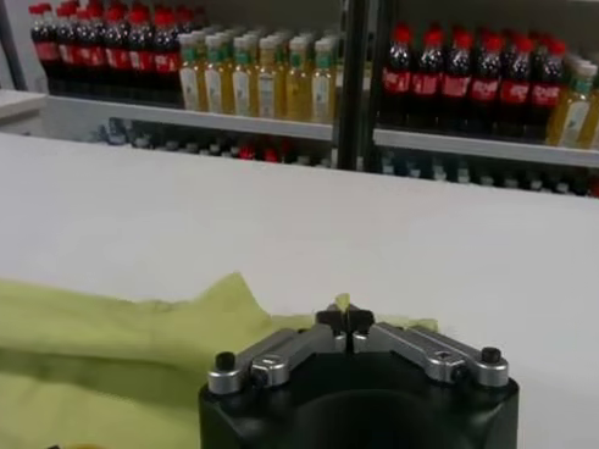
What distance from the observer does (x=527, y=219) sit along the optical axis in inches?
18.22

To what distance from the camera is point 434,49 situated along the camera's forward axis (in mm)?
944

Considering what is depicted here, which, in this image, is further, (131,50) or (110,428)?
(131,50)

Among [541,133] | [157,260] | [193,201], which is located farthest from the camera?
[541,133]

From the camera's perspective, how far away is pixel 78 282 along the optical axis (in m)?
0.352

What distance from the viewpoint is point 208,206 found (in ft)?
1.557

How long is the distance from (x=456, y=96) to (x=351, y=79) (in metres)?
0.274

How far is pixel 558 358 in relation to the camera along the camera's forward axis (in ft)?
0.910

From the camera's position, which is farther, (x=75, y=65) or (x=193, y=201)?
(x=75, y=65)

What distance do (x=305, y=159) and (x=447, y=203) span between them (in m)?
0.796

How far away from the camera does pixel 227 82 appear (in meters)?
1.099

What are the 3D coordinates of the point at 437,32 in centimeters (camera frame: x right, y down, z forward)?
(32.9, -45.9, 94.3)

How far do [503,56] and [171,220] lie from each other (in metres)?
0.871

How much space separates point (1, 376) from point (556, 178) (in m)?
1.297

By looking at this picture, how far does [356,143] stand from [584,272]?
66.1 cm

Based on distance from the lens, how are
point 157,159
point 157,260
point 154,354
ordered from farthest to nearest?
point 157,159, point 157,260, point 154,354

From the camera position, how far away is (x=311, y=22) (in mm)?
1254

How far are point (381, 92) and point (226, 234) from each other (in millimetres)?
737

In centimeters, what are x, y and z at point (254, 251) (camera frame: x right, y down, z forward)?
(-4.3, 2.7, 39.7)

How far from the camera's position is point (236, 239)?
16.32 inches

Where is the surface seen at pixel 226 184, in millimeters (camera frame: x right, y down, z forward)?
(-93, -51, 529)

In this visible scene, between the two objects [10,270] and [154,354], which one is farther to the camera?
[10,270]

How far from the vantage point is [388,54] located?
97.3 cm
